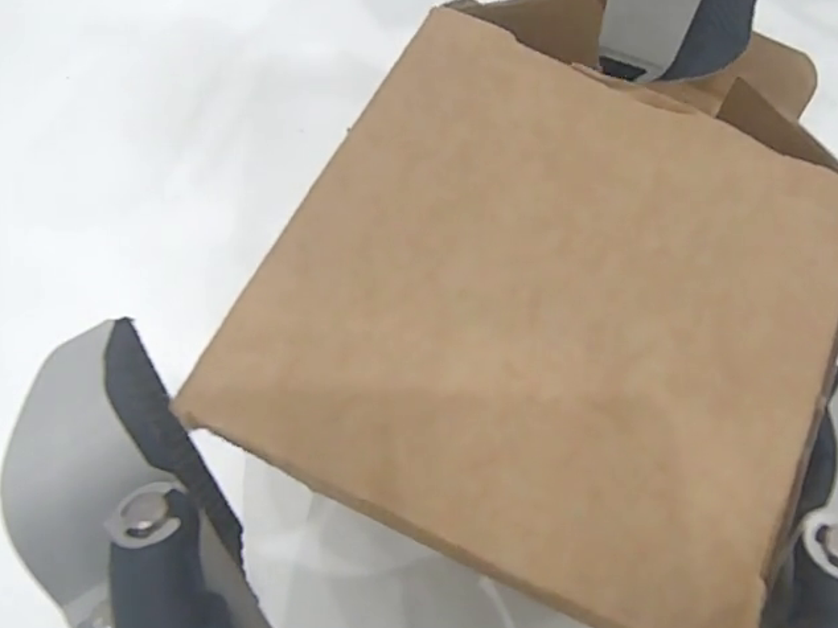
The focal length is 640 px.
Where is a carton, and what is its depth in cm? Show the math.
Pixel: (545, 321)
Edges: (330, 159), (826, 405)
Span in the image = √((826 - 330)² + (405 - 159)²) = 554 px
Real span ≈ 8.7 cm
Distance from the camera = focal length · real span / span in the image = 640 · 8.7 / 554 = 10.1 cm
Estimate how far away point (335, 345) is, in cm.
9.3
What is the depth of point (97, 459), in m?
0.08
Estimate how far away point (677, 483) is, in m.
0.09
